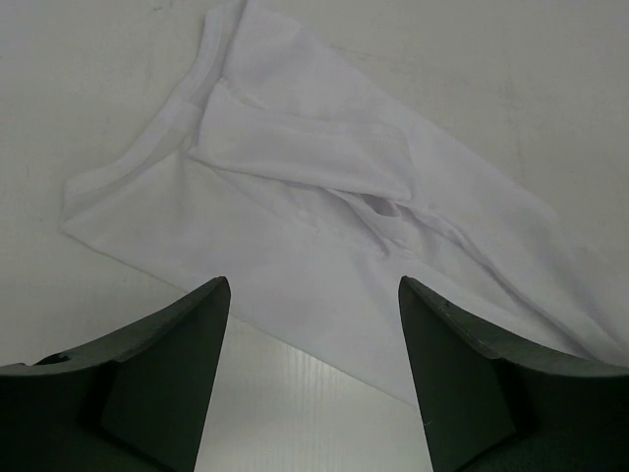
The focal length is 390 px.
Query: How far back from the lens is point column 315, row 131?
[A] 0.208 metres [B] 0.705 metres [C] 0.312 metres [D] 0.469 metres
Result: C
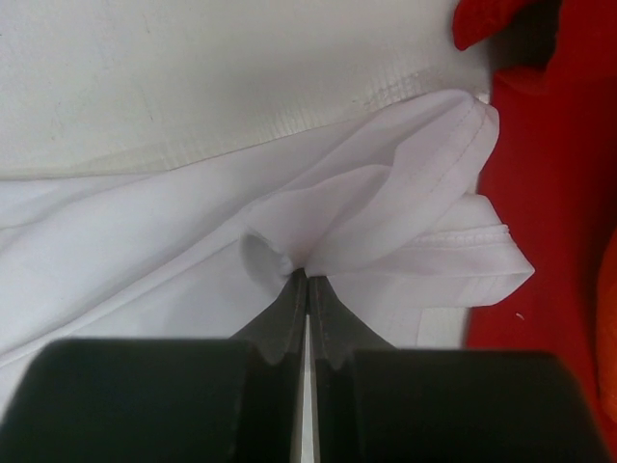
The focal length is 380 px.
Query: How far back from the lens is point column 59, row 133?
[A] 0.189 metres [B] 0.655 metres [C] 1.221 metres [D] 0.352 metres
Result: A
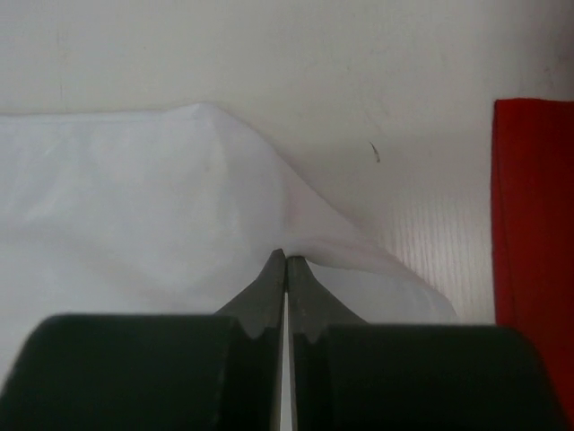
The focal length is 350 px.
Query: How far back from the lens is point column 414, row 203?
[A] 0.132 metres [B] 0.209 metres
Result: B
